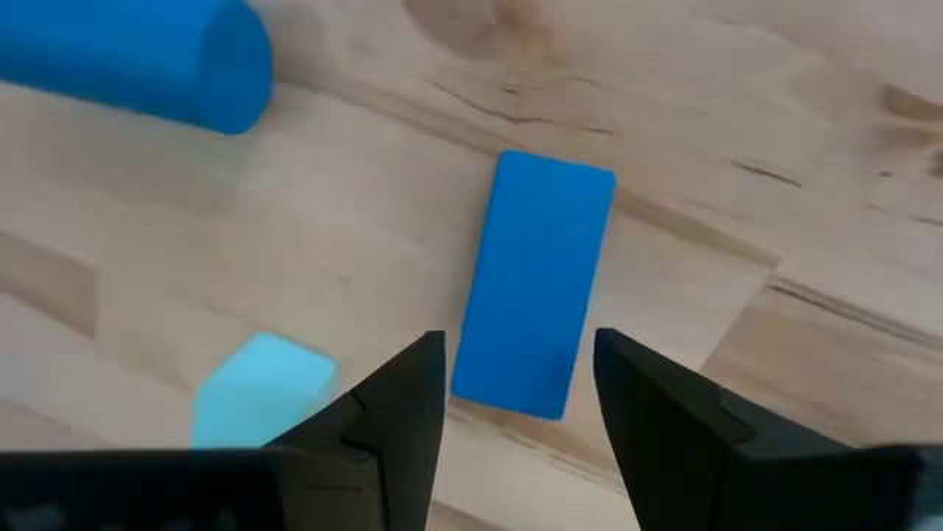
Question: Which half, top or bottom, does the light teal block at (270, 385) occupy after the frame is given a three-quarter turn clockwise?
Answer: bottom

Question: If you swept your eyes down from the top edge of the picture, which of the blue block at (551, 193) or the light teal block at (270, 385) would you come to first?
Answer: the blue block

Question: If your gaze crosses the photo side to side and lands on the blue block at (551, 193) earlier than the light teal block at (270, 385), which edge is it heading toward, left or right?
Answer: left

